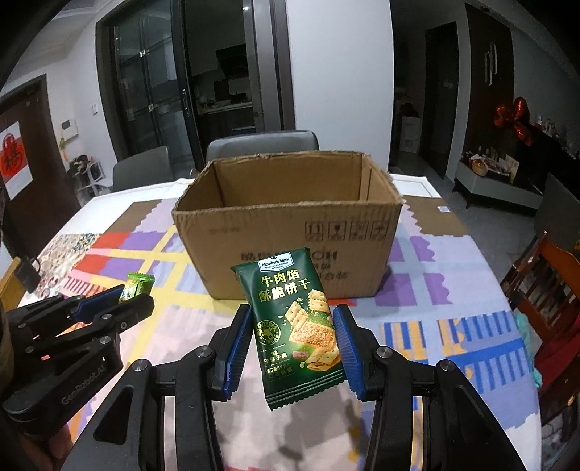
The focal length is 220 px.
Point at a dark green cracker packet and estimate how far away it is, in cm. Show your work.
Location: (299, 355)
Opposite edges: (255, 337), (331, 317)
Span in pixels = √((331 − 255)² + (337 − 317)²) = 79 px
Physical span ≈ 4.0 cm
Depth = focal length × physical span / span in pixels = 220 × 4.0 / 79 = 11.1 cm
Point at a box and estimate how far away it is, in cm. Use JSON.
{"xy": [333, 203], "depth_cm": 19.0}
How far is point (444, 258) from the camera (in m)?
0.33
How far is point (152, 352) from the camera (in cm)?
23.9
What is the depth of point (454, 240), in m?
0.36
